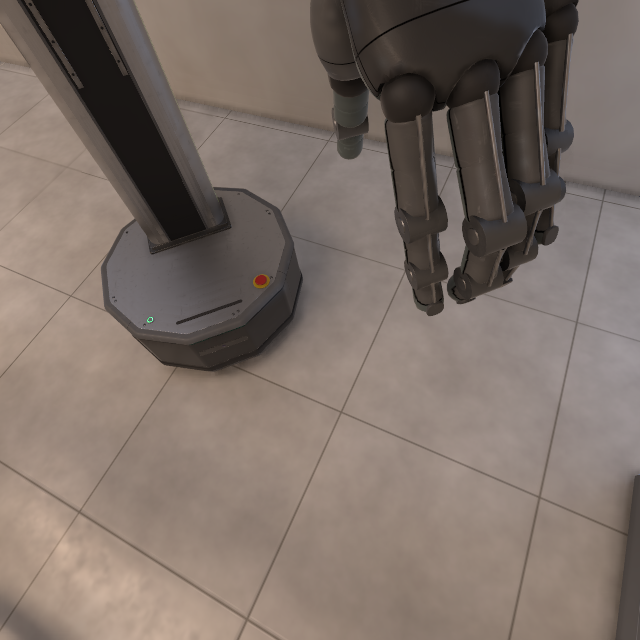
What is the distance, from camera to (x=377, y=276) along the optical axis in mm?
1438

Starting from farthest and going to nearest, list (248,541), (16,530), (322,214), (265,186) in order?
(265,186)
(322,214)
(16,530)
(248,541)

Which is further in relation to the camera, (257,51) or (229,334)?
(257,51)

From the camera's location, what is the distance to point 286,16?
1.52 meters

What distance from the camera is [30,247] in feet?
5.54

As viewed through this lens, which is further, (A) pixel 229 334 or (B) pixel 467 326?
(B) pixel 467 326

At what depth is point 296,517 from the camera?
3.556ft

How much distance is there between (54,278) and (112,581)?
1100mm

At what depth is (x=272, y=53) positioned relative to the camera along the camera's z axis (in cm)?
166.5

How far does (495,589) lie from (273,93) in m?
1.94

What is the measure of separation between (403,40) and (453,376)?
1.18 meters

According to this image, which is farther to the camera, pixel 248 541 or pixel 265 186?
pixel 265 186

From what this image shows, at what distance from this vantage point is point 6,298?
1564 mm

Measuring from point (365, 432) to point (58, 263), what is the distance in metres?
1.36

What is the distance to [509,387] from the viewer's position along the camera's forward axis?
1.20 metres

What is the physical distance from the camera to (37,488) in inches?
46.95

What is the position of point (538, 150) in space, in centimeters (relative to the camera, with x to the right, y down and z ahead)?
(9.0, -6.9, 17.0)

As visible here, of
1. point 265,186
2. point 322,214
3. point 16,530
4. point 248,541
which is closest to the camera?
point 248,541

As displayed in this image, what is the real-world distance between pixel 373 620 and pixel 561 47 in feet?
3.71

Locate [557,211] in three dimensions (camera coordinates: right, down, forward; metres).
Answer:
(0.861, -0.393, 1.499)

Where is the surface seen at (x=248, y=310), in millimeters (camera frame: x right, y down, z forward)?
(-192, -26, 1113)

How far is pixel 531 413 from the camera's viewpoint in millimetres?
1154

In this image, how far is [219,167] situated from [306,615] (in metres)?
1.65
